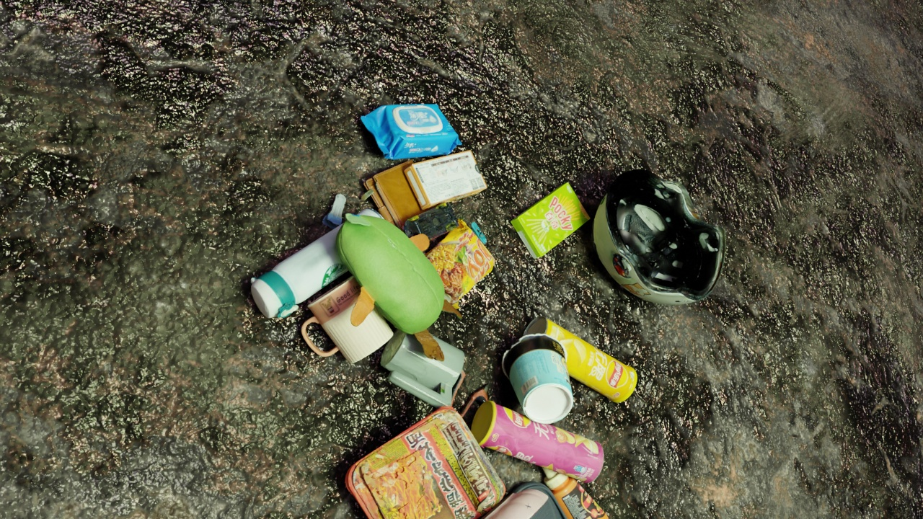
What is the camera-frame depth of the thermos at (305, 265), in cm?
97.9
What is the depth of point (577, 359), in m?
1.14
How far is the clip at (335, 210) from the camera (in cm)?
103.9
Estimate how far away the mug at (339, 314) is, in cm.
97.2
